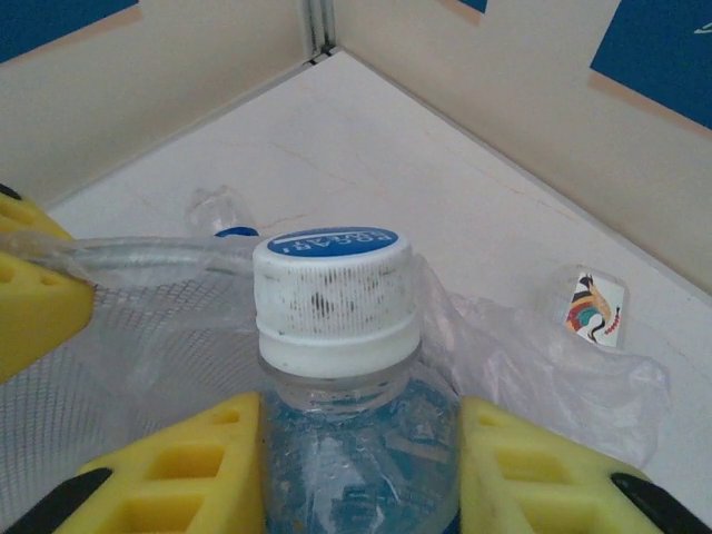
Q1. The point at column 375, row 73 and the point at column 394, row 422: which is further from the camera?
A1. The point at column 375, row 73.

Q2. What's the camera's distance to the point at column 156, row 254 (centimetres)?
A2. 12.6 cm.

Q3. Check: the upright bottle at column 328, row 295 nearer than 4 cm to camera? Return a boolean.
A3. False

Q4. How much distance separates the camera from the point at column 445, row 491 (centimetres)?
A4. 8.3 cm.

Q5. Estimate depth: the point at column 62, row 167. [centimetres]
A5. 54.9 cm.

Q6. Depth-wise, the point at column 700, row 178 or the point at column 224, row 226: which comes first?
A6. The point at column 700, row 178.

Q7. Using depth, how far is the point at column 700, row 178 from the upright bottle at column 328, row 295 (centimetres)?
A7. 43.9 cm.

